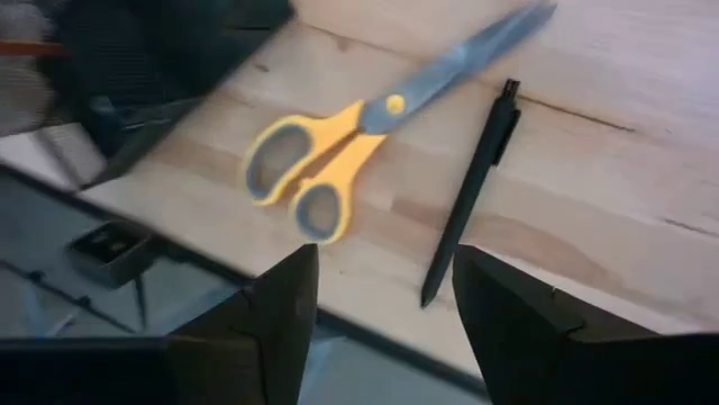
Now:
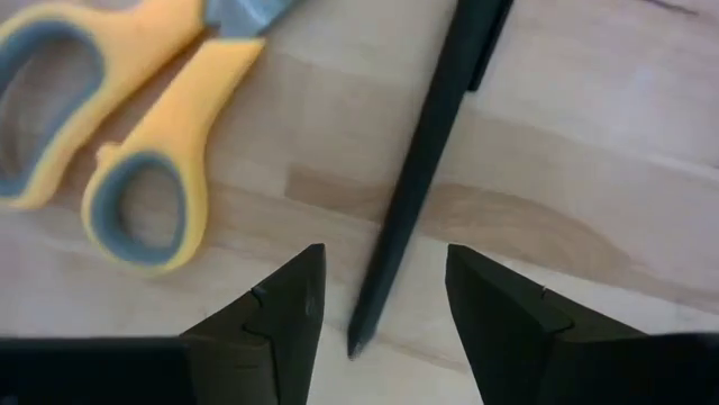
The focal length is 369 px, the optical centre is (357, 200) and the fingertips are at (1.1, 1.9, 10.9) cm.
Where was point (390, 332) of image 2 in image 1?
[445, 296]
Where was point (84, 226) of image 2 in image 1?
[288, 216]
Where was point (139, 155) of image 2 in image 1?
[321, 184]
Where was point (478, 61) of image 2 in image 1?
[498, 148]
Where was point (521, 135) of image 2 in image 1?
[528, 189]
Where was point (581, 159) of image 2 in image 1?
[568, 206]
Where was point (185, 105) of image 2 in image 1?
[346, 162]
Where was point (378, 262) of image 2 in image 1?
[440, 254]
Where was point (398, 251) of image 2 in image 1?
[451, 248]
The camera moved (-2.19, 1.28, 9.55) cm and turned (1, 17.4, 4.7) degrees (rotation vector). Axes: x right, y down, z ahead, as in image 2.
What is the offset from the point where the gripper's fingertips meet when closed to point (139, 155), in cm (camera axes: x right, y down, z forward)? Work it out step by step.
Match in image 1: (321, 184)
Lens distortion: small
Corrected for the turn = (321, 184) rotated by (-1, -17.4, -4.7) degrees = (200, 198)
Parallax in x = 200 − 139 = 61 px
Pixels from centre = 200 − 357 = -157 px
Depth = (focal length × move right − pixels from centre × move ahead) ÷ parallax = (369 × (-2.19) − (-157) × 9.55) ÷ 61 = (-808.11 − (-1499.35)) ÷ 61 = 691.24 ÷ 61 = 11.3 cm
Right of the camera = (x − centre x) × depth ÷ focal length = (139 − 357) × 11.3 ÷ 369 = -6.7 cm
Down from the camera = (y − centre y) × depth ÷ focal length = (155 − 200) × 11.3 ÷ 369 = -1.4 cm
Offset = (right, down, depth) − fingertips = (-6.7, -1.4, 11.3) − (1.1, 1.9, 10.9) = (-7.8, -3.3, 0.4) cm
Between the fingers? no
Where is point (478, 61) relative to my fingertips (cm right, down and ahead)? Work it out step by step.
Match in image 1: (498, 148)
Lens distortion: small
Corrected for the turn = (498, 148) rotated by (-1, -17.4, -4.7) degrees = (376, 151)
Parallax in x = 376 − 478 = -102 px
Pixels from centre = 376 − 357 = 19 px
Depth = (focal length × move right − pixels from centre × move ahead) ÷ parallax = (369 × (-2.19) − 19 × 9.55) ÷ (-102) = (-808.11 − 181.45) ÷ (-102) = -989.56 ÷ (-102) = 9.7 cm
Right of the camera = (x − centre x) × depth ÷ focal length = (478 − 357) × 9.7 ÷ 369 = 3.2 cm
Down from the camera = (y − centre y) × depth ÷ focal length = (61 − 200) × 9.7 ÷ 369 = -3.7 cm
Offset = (right, down, depth) − fingertips = (3.2, -3.7, 9.7) − (1.1, 1.9, 10.9) = (2.1, -5.6, -1.2) cm
Between the fingers? no
